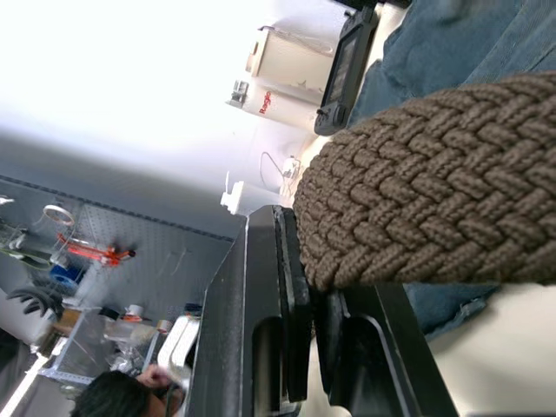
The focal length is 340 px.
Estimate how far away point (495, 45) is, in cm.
21.4
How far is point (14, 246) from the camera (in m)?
1.283
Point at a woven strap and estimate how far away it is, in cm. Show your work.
Location: (434, 218)
Edge pixels: (423, 97), (428, 281)
Size in pixels = sqrt((428 - 423)^2 + (281 - 97)^2) = 184 px
True size ≈ 3.2 cm
Depth = focal length * true size / size in pixels = 340 * 3.2 / 184 = 5.9 cm
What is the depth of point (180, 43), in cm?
75.1
